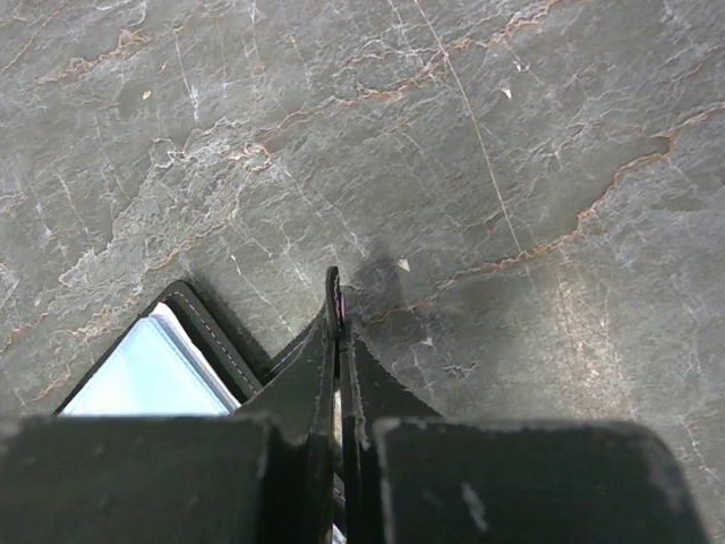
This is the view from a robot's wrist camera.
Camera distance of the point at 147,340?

about 160 millimeters

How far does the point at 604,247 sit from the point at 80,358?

about 182 millimeters

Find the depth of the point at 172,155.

about 168 millimeters

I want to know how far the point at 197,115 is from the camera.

about 165 millimeters

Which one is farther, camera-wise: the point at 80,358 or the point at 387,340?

the point at 80,358

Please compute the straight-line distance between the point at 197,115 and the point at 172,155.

about 17 millimeters

